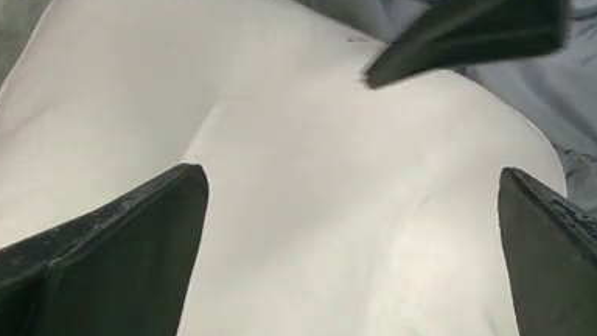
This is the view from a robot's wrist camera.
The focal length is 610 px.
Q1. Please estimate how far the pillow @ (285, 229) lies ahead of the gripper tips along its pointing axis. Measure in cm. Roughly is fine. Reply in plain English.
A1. The fingertips would come level with the pillow @ (285, 229) after a forward move of 8 centimeters.

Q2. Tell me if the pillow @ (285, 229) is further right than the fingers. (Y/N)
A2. N

